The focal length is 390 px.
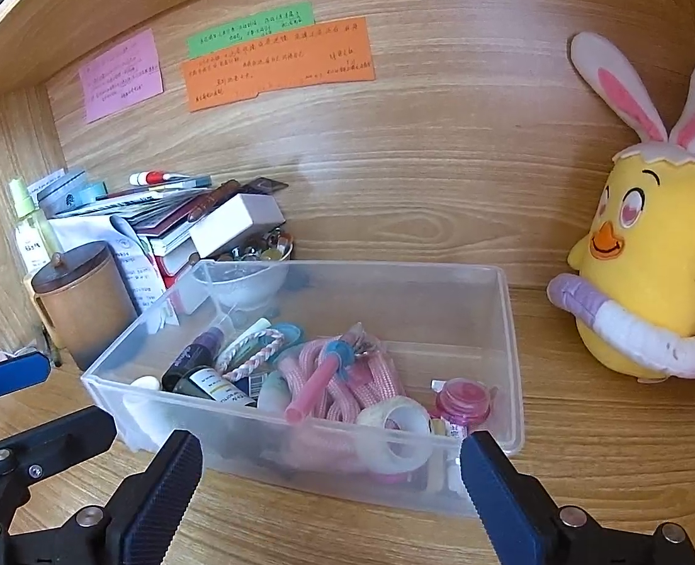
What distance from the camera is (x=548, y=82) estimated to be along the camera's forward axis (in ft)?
0.91

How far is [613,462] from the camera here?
188mm

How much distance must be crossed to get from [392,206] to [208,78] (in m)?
0.24

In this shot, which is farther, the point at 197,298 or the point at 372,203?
the point at 372,203

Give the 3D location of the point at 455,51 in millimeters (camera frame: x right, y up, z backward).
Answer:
(96, 207, -292)

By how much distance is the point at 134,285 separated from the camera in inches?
14.92

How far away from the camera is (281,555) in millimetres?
171

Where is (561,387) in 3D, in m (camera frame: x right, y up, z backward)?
(0.163, -0.073, -0.254)

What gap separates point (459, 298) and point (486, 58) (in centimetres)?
21.4

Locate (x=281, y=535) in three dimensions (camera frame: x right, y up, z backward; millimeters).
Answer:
(-36, -140, -182)

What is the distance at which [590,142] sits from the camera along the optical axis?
0.950 ft

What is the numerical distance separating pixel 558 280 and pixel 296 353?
206 millimetres

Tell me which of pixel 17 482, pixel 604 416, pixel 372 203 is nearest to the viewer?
pixel 17 482

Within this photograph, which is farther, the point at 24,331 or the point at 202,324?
the point at 24,331

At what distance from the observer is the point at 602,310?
0.21 m

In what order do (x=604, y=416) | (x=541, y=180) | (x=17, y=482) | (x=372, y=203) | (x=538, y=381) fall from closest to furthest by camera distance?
(x=17, y=482), (x=604, y=416), (x=538, y=381), (x=541, y=180), (x=372, y=203)

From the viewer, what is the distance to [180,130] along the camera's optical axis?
40.2 centimetres

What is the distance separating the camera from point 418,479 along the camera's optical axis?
168mm

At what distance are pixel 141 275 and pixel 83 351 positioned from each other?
102 mm

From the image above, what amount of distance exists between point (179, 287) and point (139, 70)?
0.29 m

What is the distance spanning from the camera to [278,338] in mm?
308

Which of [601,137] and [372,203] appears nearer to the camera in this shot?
[601,137]

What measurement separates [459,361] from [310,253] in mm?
212
